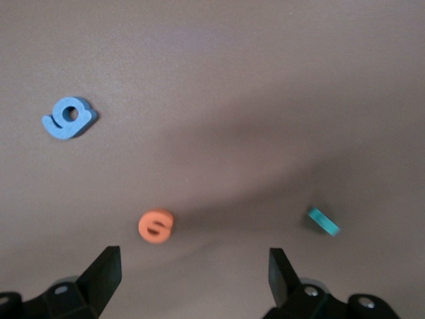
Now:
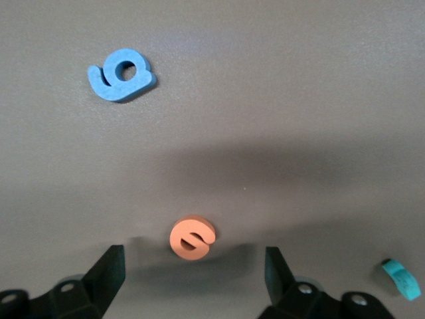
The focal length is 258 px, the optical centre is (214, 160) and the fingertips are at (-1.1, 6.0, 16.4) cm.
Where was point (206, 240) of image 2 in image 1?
[166, 225]
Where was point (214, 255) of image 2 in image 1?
[176, 235]
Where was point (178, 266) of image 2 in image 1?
[151, 249]
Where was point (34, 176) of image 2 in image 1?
[26, 207]
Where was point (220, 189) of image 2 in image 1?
[168, 184]
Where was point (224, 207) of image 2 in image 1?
[174, 197]
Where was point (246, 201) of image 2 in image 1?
[190, 188]
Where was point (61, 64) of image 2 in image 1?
[21, 119]
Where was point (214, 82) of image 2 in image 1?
[141, 105]
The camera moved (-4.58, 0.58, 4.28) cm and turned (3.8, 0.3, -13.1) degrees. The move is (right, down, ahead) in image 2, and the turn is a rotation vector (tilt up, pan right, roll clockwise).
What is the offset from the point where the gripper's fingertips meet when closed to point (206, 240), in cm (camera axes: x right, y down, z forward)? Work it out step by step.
In image 1: (166, 225)
Lens distortion: small
Without the rotation = (166, 225) rotated by (-3.8, -0.3, 13.1) degrees = (148, 230)
Parallax in x = 148 - 206 = -58 px
Pixels from centre = 148 - 214 = -66 px
Depth = (focal length × move right - pixels from centre × move ahead) / parallax = (258 × (-4.58) - (-66) × 4.28) / (-58) = (-1181.64 - (-282.48)) / (-58) = -899.16 / (-58) = 15.5 cm
Right of the camera = (x - centre x) × depth / focal length = (206 - 214) × 15.5 / 258 = -0.5 cm
Down from the camera = (y - centre y) × depth / focal length = (240 - 160) × 15.5 / 258 = 4.8 cm
Offset = (right, down, depth) - fingertips = (-0.5, 4.8, 15.5) - (-1.1, 6.0, 16.4) = (0.6, -1.2, -0.9) cm
Is that point where the fingertips would close? maybe
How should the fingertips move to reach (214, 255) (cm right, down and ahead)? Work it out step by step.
In image 1: (176, 235)
Lens distortion: small
Without the rotation = (176, 235) rotated by (-3.8, -0.3, 13.1) degrees = (155, 243)
Parallax in x = 155 - 214 = -59 px
Pixels from centre = 155 - 214 = -59 px
Depth = (focal length × move right - pixels from centre × move ahead) / parallax = (258 × (-4.58) - (-59) × 4.28) / (-59) = (-1181.64 - (-252.52)) / (-59) = -929.12 / (-59) = 15.7 cm
Right of the camera = (x - centre x) × depth / focal length = (214 - 214) × 15.7 / 258 = 0.0 cm
Down from the camera = (y - centre y) × depth / focal length = (255 - 160) × 15.7 / 258 = 5.8 cm
Offset = (right, down, depth) - fingertips = (0.0, 5.8, 15.7) - (-1.1, 6.0, 16.4) = (1.1, -0.2, -0.7) cm
Is that point where the fingertips would close? yes
